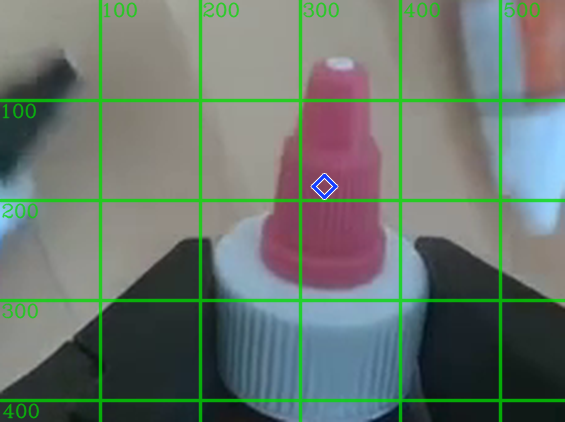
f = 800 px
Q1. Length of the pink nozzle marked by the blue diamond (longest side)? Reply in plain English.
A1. 25 millimetres or so.

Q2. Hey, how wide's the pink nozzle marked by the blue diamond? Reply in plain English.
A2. I'd put it at 11 millimetres.

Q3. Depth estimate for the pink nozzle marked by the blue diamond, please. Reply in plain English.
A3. Looks like 88 millimetres.

